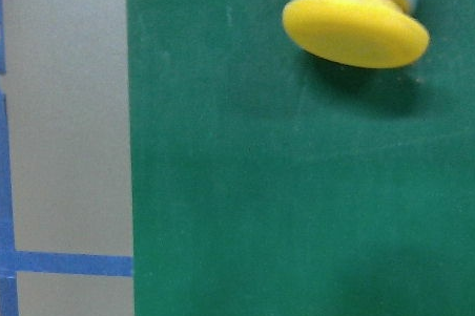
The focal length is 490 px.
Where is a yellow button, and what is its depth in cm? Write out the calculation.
Location: (346, 25)
Opposite edges: (283, 15), (428, 39)
Size in the image = sqrt((428 - 283)**2 + (39 - 15)**2) = 147 px
Physical size ~ 4.0 cm
Depth = focal length * physical size / size in the image = 490 * 4.0 / 147 = 13.3 cm
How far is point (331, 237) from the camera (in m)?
0.156
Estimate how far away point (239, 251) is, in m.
0.158
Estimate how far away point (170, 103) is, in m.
0.154
